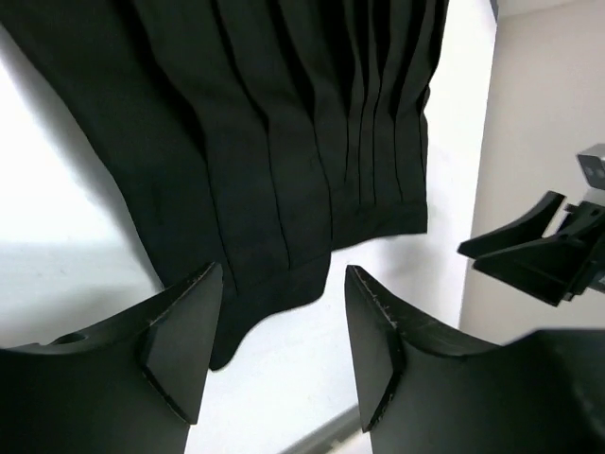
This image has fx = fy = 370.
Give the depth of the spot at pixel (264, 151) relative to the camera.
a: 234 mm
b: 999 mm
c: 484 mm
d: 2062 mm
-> a: 234 mm
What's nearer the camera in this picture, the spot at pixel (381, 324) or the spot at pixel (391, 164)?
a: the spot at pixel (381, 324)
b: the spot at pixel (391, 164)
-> a: the spot at pixel (381, 324)
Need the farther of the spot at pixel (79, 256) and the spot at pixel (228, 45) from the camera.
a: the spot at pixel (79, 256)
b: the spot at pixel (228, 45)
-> b: the spot at pixel (228, 45)
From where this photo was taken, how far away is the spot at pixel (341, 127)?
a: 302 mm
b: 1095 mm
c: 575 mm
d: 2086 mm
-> a: 302 mm
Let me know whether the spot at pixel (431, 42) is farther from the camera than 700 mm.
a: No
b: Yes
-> a: No
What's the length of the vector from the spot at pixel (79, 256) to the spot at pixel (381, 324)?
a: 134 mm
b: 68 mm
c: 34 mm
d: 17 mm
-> a: 134 mm
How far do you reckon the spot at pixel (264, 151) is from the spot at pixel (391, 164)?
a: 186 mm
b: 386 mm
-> a: 186 mm
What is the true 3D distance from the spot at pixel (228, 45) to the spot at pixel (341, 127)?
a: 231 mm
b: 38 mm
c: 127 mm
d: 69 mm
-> c: 127 mm
